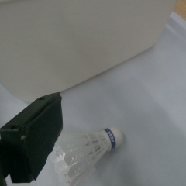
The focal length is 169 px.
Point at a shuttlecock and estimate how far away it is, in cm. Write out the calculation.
Pixel: (88, 151)
Edge pixels: (68, 132), (95, 162)
Apparent size = sqrt((95 - 68)^2 + (162 - 132)^2) = 40 px
True size ≈ 4.1 cm
Distance from the camera = focal length * true size / apparent size = 169 * 4.1 / 40 = 17.3 cm
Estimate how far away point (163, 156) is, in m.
0.212
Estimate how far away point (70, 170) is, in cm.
14.5
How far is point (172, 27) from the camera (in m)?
0.333
